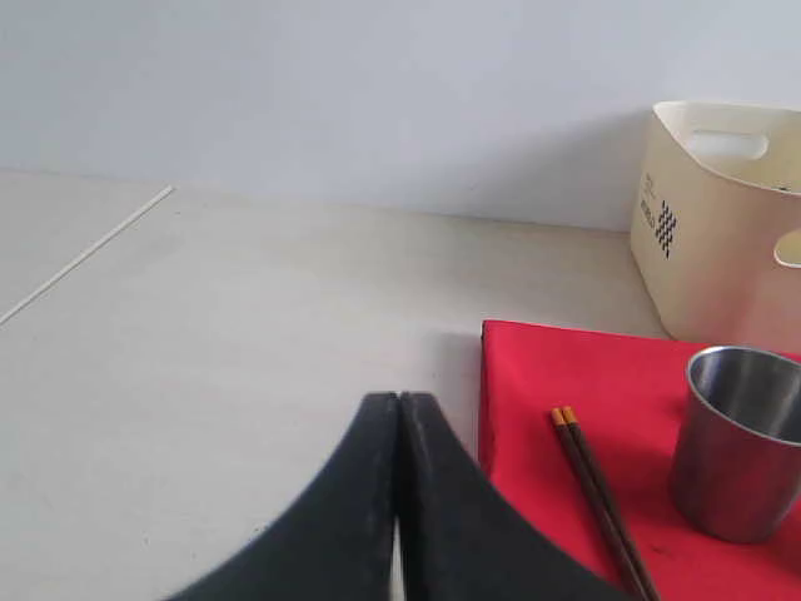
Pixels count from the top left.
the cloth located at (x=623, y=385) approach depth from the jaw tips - 0.248 m.
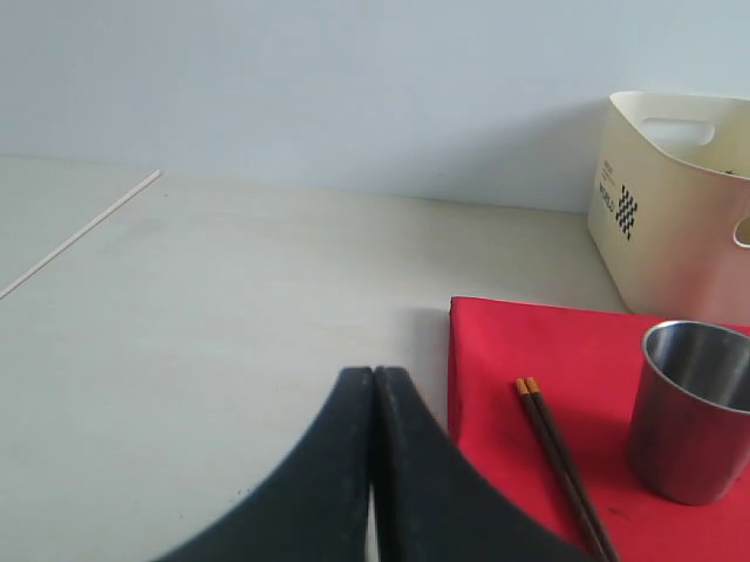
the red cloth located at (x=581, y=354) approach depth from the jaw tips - 0.282 m.
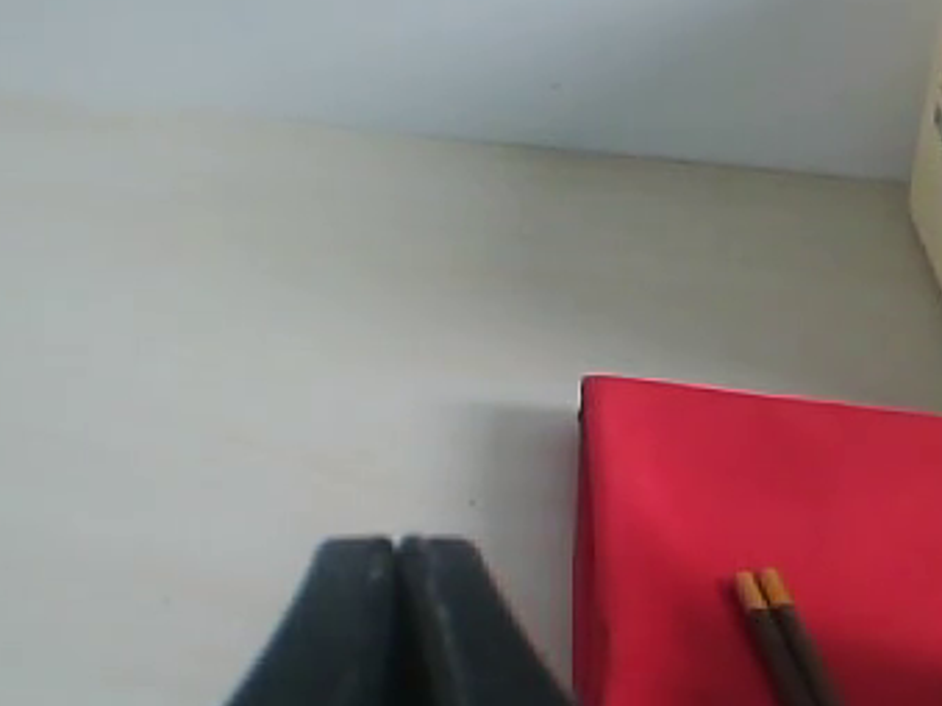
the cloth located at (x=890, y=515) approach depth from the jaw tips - 0.250 m.
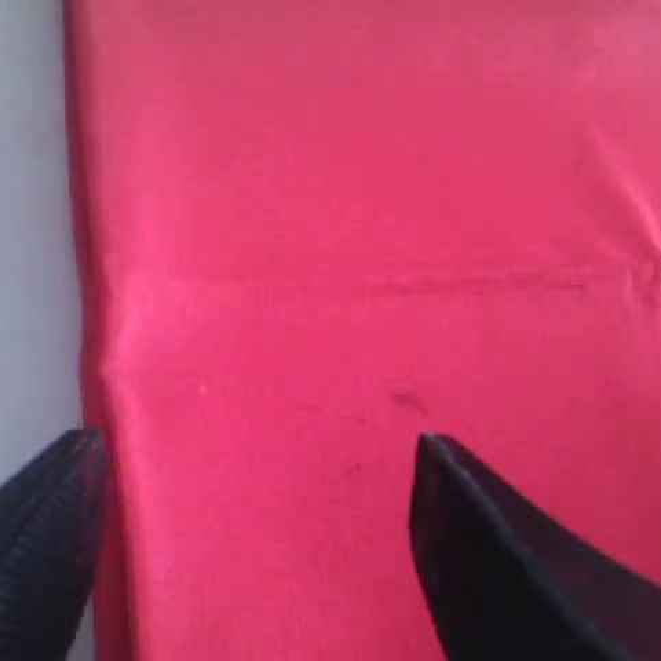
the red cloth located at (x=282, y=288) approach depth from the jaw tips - 0.095 m.
